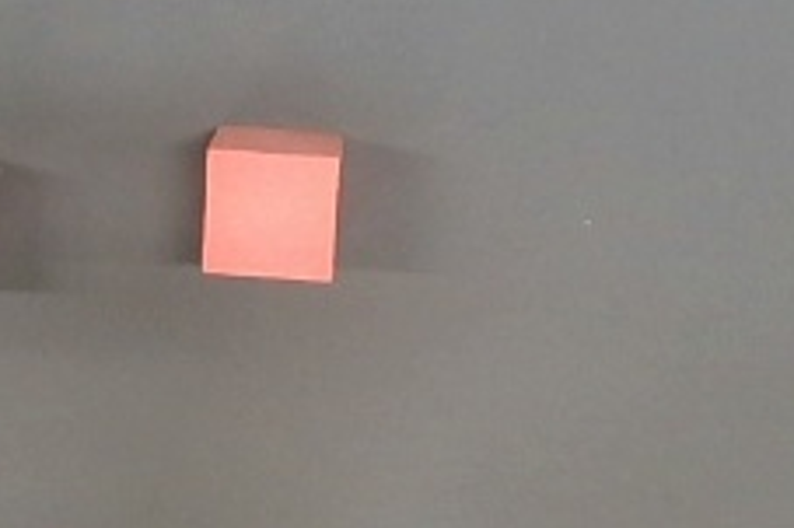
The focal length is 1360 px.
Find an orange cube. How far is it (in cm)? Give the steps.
Position in the image: (271, 180)
Opposite edges: (207, 198), (336, 208)
Apparent size = sqrt((336 - 207)^2 + (208 - 198)^2) = 129 px
Real size: about 6.0 cm
Distance = focal length * real size / apparent size = 1360 * 6.0 / 129 = 63.3 cm
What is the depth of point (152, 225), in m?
0.69
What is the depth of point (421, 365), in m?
0.70
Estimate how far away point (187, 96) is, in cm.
68.1
